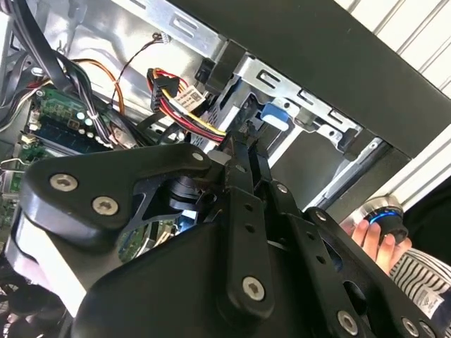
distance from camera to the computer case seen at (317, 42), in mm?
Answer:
Estimated at 126 mm.
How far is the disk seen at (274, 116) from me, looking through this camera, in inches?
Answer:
Depth: 6.1 in.
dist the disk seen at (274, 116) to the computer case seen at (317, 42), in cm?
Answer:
4.4 cm
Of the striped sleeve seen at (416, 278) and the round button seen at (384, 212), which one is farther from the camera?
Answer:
Looks like the striped sleeve.
